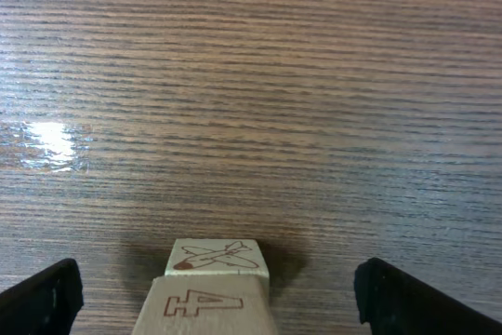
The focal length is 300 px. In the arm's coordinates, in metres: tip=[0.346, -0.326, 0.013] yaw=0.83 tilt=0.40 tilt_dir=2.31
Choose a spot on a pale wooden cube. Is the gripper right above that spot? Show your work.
Pale wooden cube: at (216, 305)
Spot straight below the gripper: (220, 275)
Error right in the image ~ -0.002 m
Error up in the image ~ 0.001 m
Image right, in the arm's axes = (cos(yaw), sin(yaw)) = (cos(0.83), sin(0.83)) = (0.675, 0.738)
Image up, in the arm's axes = (-sin(yaw), cos(yaw)) = (-0.738, 0.675)
Move = error right * image right + error up * image up = -0.002 * (0.675, 0.738) + 0.001 * (-0.738, 0.675) = (-0.002, -0.001) m
Target = tip + move = (0.346, -0.326) + (-0.002, -0.001) = (0.344, -0.327) m
Length of the move = sqrt((-0.002)**2 + (-0.001)**2) = 0.002 m
Lined up (within 0.02 m)? 0.002 < 0.02, so yes
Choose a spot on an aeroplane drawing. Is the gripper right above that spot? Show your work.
Aeroplane drawing: at (205, 256)
Spot straight below the gripper: (220, 275)
Error right in the image ~ -0.005 m
Error up in the image ~ 0.004 m
Image right, in the arm's axes = (cos(yaw), sin(yaw)) = (cos(0.83), sin(0.83)) = (0.675, 0.738)
Image up, in the arm's axes = (-sin(yaw), cos(yaw)) = (-0.738, 0.675)
Move = error right * image right + error up * image up = -0.005 * (0.675, 0.738) + 0.004 * (-0.738, 0.675) = (-0.006, -0.001) m
Target = tip + move = (0.346, -0.326) + (-0.006, -0.001) = (0.340, -0.327) m
Length of the move = sqrt((-0.006)**2 + (-0.001)**2) = 0.006 m
Lined up (within 0.02 m)? 0.006 < 0.02, so yes
